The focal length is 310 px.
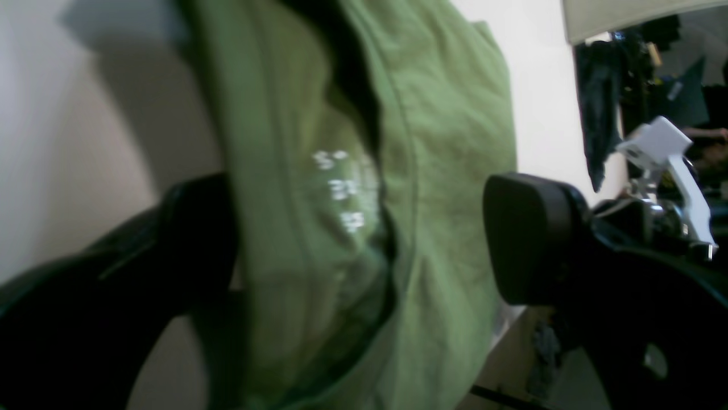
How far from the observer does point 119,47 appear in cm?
7.5

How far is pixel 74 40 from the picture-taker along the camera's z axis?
0.069 m
